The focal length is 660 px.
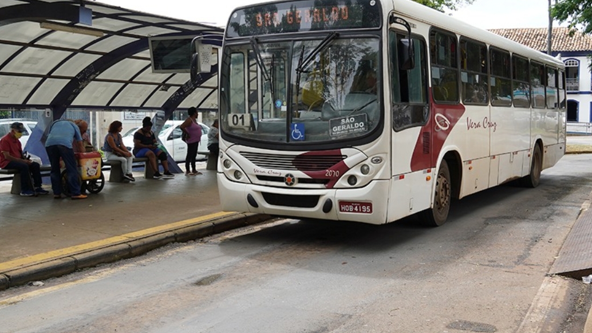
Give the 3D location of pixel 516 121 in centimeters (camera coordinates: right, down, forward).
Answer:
(443, -91, 1306)

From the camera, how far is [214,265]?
25.0 ft

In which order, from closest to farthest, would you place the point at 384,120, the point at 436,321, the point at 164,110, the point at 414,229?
the point at 436,321
the point at 384,120
the point at 414,229
the point at 164,110

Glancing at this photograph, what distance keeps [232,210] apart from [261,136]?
1.12m

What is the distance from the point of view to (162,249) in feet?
28.1

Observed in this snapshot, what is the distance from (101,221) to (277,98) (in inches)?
136

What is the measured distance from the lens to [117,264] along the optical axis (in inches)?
306

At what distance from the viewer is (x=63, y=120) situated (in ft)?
39.6

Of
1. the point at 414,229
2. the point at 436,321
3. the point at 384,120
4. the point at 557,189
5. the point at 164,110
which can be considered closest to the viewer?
the point at 436,321

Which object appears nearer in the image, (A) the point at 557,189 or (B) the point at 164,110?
(A) the point at 557,189

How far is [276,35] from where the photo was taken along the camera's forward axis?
8.47m

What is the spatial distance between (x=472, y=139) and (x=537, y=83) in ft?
16.2

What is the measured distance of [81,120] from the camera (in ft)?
44.3

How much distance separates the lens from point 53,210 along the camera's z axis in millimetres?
10816

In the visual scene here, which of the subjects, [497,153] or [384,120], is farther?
[497,153]

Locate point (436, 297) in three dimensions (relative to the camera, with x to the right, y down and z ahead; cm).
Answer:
(133, 124, 617)

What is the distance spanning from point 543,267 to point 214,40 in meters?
9.56

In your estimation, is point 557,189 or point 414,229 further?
point 557,189

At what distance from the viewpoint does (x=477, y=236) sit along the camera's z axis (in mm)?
9168

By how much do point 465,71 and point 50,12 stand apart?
6.81 meters

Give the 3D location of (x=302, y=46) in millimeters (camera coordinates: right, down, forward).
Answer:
(84, -1521, 8293)

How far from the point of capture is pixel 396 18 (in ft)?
26.9

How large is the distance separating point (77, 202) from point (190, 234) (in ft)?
11.8
